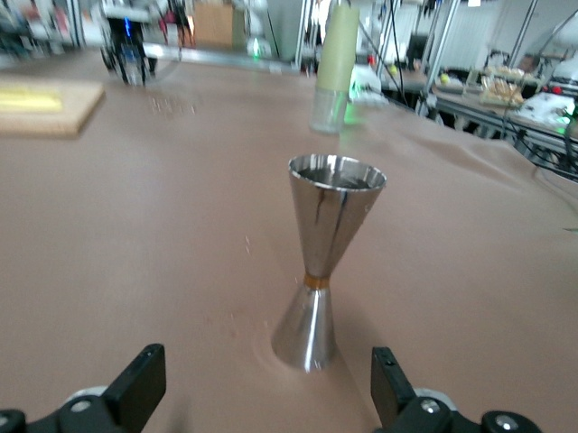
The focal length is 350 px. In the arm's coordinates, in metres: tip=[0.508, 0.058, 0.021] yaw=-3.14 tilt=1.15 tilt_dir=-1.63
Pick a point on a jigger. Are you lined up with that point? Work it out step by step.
Jigger: pixel (336, 189)
Going straight down, the gripper lands at: (264, 398)
Gap right in the picture ≈ 0.021 m
Gap up in the picture ≈ 0.024 m
Picture right, in the arm's axes = (cos(yaw), sin(yaw)) = (cos(-3.14), sin(-3.14)) = (-1.000, -0.002)
Picture up, in the arm's axes = (-sin(yaw), cos(yaw)) = (0.002, -1.000)
Move = gap right × picture right + gap up × picture up = 0.021 × (-1.000, -0.002) + 0.024 × (0.002, -1.000) = (-0.021, -0.024) m
Target = tip + move = (0.508, 0.058) + (-0.021, -0.024) = (0.487, 0.034) m
Length of the move = √((-0.021)² + (-0.024)²) = 0.032 m
Lined up (within 0.02 m)? 0.032 ≥ 0.02, so no
